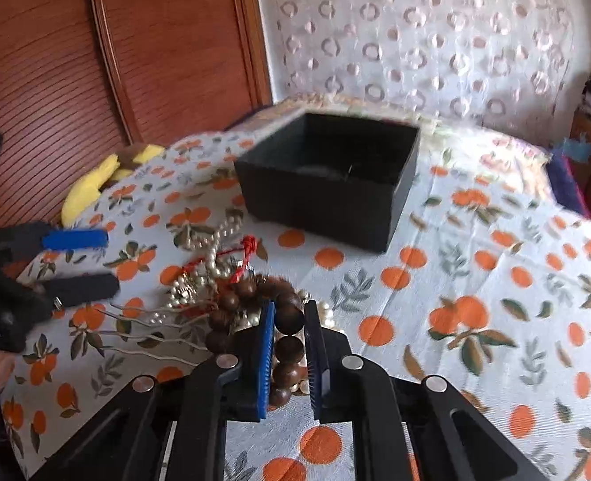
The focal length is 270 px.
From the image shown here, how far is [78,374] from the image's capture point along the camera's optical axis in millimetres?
138

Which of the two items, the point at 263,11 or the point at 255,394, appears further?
the point at 263,11

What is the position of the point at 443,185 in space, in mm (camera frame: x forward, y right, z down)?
(247, 152, -56)

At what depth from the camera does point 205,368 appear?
72mm

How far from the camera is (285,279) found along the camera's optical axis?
0.19 m

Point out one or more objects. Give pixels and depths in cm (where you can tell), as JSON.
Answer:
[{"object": "wooden wardrobe", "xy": [47, 54]}, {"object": "wooden bracelet", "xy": [288, 348]}, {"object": "open black box", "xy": [326, 182], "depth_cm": 17.4}, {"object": "yellow plush toy", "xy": [92, 182], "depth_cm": 46.4}]

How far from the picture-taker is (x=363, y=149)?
0.27 meters

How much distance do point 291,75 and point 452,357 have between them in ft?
7.82

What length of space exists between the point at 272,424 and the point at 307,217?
14.5 centimetres

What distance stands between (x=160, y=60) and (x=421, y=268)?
105.2 cm

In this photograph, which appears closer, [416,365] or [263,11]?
[416,365]

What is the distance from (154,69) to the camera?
2.423 feet

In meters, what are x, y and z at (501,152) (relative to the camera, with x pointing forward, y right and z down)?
(0.835, 0.841, -0.359)

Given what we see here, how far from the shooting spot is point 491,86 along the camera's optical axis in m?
1.29

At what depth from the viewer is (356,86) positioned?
6.041ft

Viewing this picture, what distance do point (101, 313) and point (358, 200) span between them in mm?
221

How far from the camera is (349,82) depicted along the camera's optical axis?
1.84m

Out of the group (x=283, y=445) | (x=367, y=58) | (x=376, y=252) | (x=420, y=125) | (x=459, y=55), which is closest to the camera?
(x=283, y=445)
